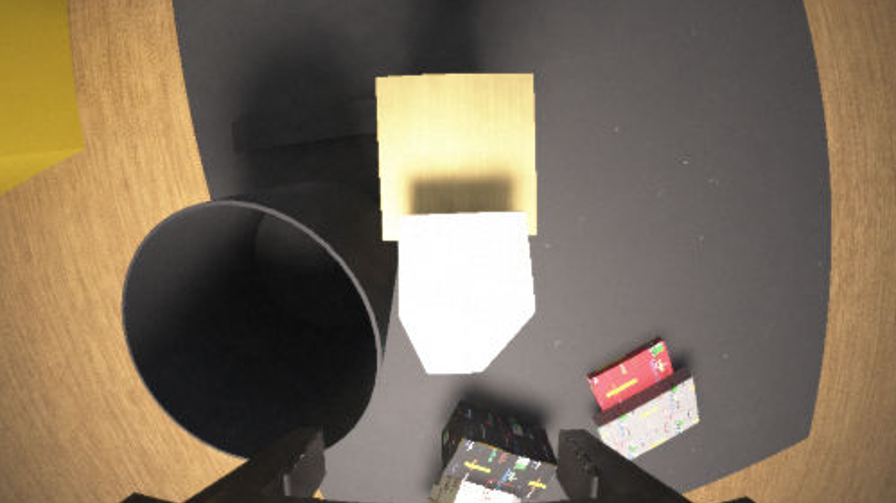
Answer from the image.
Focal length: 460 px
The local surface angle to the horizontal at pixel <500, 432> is 90 deg.
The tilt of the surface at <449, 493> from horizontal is 88 deg.
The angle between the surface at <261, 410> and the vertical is 2 deg.
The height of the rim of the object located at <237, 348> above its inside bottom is 17.0cm.
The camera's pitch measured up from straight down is 13 deg.
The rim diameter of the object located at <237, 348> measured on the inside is 12.8cm.
